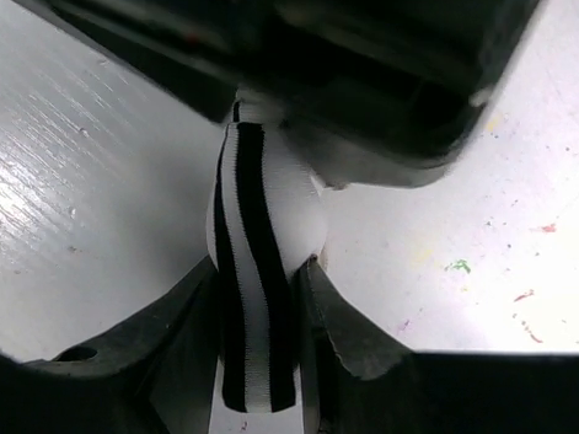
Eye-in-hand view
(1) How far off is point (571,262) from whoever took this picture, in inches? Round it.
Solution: 7 in
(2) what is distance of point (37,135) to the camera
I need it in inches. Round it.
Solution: 5 in
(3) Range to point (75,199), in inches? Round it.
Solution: 5 in
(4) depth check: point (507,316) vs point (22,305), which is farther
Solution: point (507,316)
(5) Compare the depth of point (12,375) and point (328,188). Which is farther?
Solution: point (328,188)
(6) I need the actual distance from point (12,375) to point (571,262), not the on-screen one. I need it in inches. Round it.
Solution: 8 in
